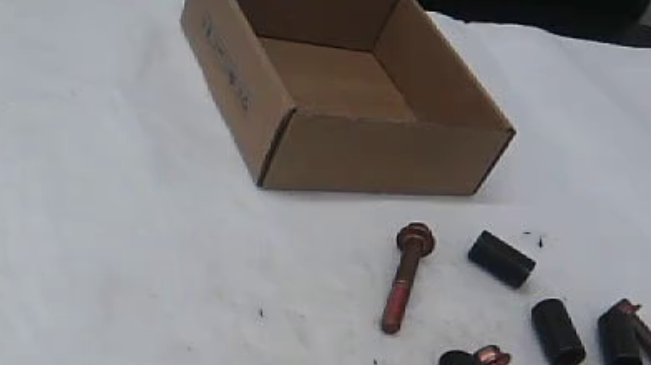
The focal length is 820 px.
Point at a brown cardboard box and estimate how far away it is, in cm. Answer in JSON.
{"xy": [342, 93], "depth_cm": 51.8}
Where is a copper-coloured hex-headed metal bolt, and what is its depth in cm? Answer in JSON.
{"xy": [490, 359], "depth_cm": 37.5}
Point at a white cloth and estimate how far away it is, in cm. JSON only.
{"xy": [73, 335], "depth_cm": 30.7}
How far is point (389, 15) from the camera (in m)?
0.553
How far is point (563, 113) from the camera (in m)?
0.622
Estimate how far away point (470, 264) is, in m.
0.438
